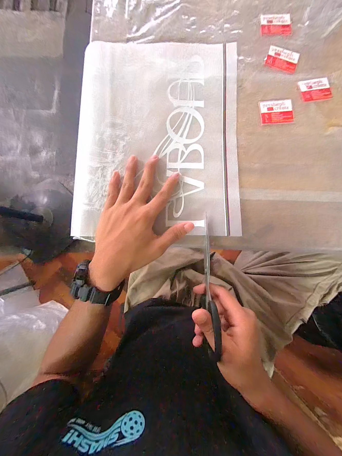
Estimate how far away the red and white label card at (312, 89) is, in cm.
26.9
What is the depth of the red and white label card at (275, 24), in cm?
27.7
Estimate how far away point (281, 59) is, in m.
0.27
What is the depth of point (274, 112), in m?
0.26
